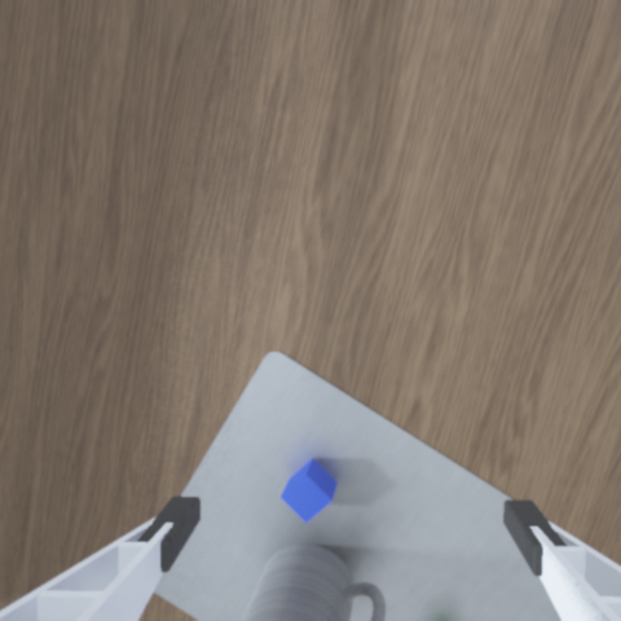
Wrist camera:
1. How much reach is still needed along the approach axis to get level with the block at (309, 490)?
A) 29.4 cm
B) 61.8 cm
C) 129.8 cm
A
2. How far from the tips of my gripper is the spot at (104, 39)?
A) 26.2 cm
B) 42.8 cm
B
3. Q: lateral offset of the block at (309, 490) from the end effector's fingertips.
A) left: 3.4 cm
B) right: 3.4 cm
A
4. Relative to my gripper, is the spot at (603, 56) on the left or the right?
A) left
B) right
B
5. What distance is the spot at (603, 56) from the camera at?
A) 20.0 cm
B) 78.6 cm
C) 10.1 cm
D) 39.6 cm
D
